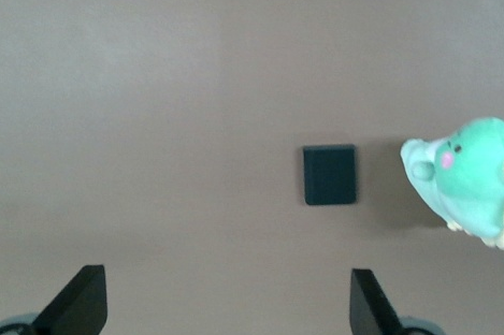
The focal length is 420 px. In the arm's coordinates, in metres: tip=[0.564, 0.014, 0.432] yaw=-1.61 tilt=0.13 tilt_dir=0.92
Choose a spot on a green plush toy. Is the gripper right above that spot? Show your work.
Green plush toy: pixel (479, 176)
Going straight down, the gripper lands at: (280, 155)
Error right in the picture: about 0.203 m
Error up in the picture: about -0.002 m
Picture right, in the arm's axes = (cos(yaw), sin(yaw)) = (cos(-1.61), sin(-1.61)) = (-0.039, -0.999)
Picture up, in the arm's axes = (-sin(yaw), cos(yaw)) = (0.999, -0.039)
Move = error right * picture right + error up * picture up = 0.203 * (-0.039, -0.999) + (-0.002) * (0.999, -0.039) = (-0.010, -0.203) m
New position = tip + move = (0.564, 0.014) + (-0.010, -0.203) = (0.554, -0.189) m
Length of the move = sqrt((-0.010)^2 + (-0.203)^2) = 0.203 m
Lined up (within 0.02 m)? 0.203 >= 0.02, so no
